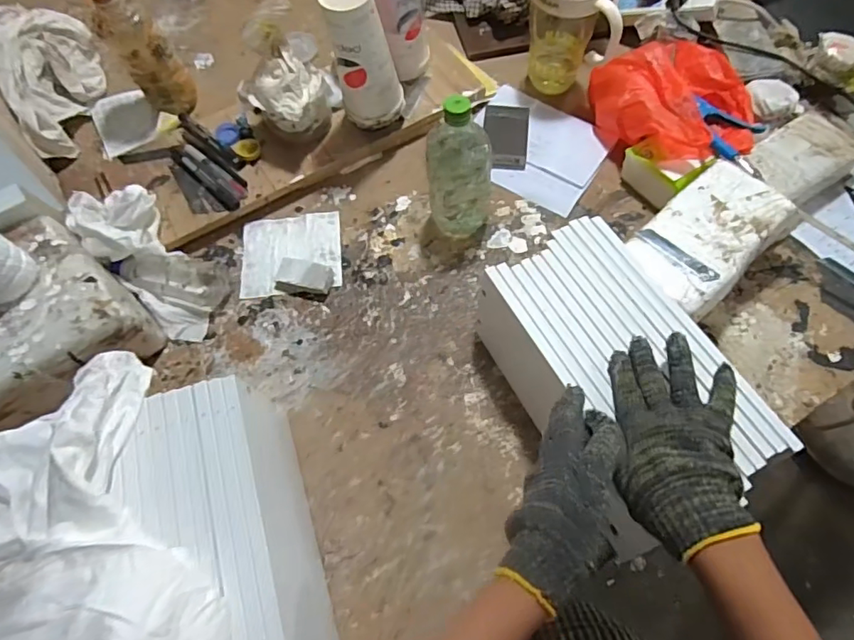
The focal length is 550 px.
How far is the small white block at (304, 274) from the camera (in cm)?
70.0
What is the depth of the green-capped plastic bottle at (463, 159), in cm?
67.7
